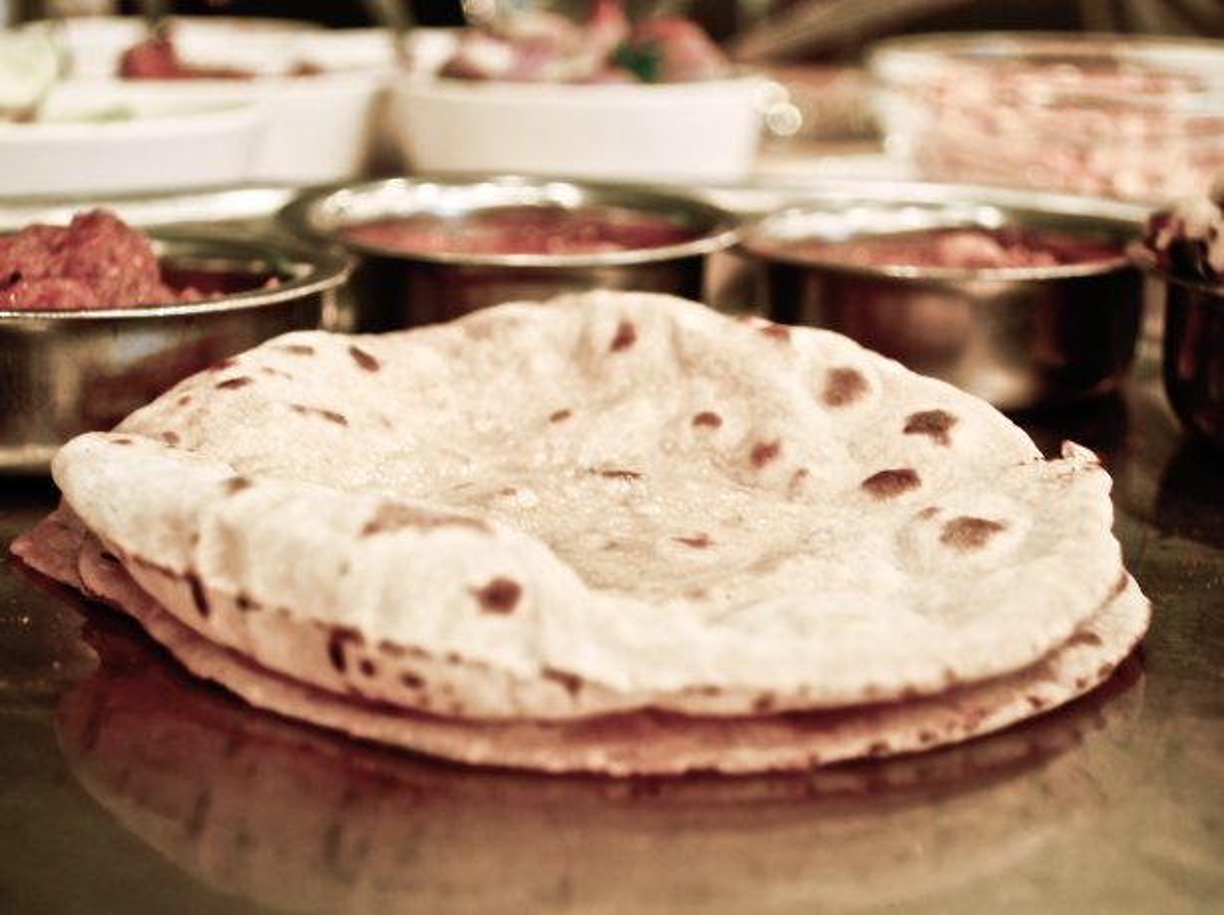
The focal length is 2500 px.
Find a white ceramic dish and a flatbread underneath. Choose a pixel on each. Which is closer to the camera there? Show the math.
White ceramic dish: pixel (578, 128), depth ~ 74.5 cm
Flatbread underneath: pixel (625, 729), depth ~ 41.8 cm
Depths: 41.8 < 74.5
Closer: flatbread underneath
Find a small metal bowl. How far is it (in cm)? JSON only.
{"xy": [506, 271], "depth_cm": 57.6}
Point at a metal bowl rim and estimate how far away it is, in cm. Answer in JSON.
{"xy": [452, 259], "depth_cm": 57.4}
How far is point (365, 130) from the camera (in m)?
0.818
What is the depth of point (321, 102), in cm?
78.4
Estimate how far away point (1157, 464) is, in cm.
55.2
